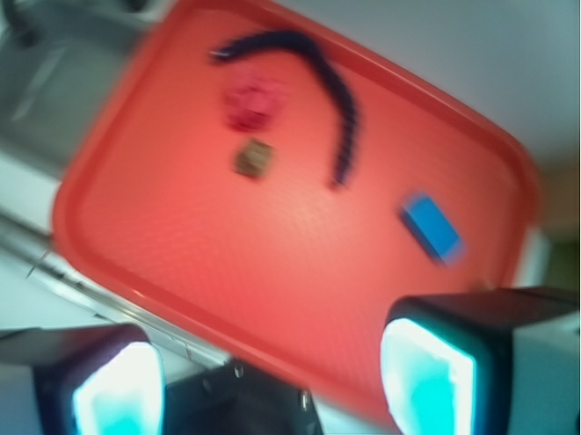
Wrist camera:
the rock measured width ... 2.8 cm
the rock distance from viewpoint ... 25.4 cm
